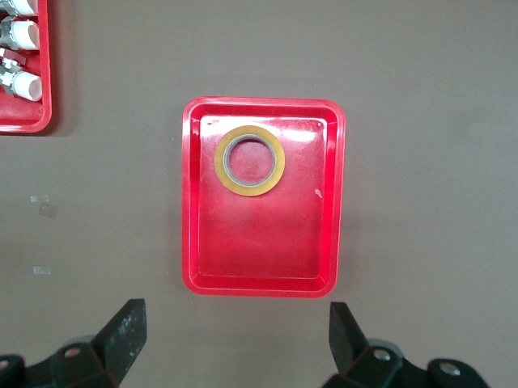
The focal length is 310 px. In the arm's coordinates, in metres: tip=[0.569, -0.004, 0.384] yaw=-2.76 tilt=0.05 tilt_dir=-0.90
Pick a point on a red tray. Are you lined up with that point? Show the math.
Red tray: at (269, 244)
Where the gripper would land: (256, 213)
Offset right in the image ≈ 0.022 m
Offset up in the image ≈ -0.054 m
Image right, in the arm's axes = (cos(yaw), sin(yaw)) = (cos(-2.76), sin(-2.76)) = (-0.928, -0.372)
Image up, in the arm's axes = (-sin(yaw), cos(yaw)) = (0.372, -0.928)
Move = offset right × image right + offset up × image up = 0.022 × (-0.928, -0.372) + (-0.054) × (0.372, -0.928) = (-0.041, 0.042) m
New position = tip + move = (0.569, -0.004) + (-0.041, 0.042) = (0.528, 0.038) m
Length of the move = √((-0.041)² + 0.042²) = 0.059 m
Lined up (within 0.02 m)? 0.059 ≥ 0.02, so no
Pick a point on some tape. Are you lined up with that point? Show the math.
Tape: at (247, 132)
Where the gripper would land: (256, 213)
Offset right in the image ≈ -0.011 m
Offset up in the image ≈ 0.135 m
Image right, in the arm's axes = (cos(yaw), sin(yaw)) = (cos(-2.76), sin(-2.76)) = (-0.928, -0.372)
Image up, in the arm's axes = (-sin(yaw), cos(yaw)) = (0.372, -0.928)
Move = offset right × image right + offset up × image up = -0.011 × (-0.928, -0.372) + 0.135 × (0.372, -0.928) = (0.060, -0.121) m
New position = tip + move = (0.569, -0.004) + (0.060, -0.121) = (0.629, -0.125) m
Length of the move = √(0.060² + (-0.121)²) = 0.135 m
Lined up (within 0.02 m)? 0.135 ≥ 0.02, so no
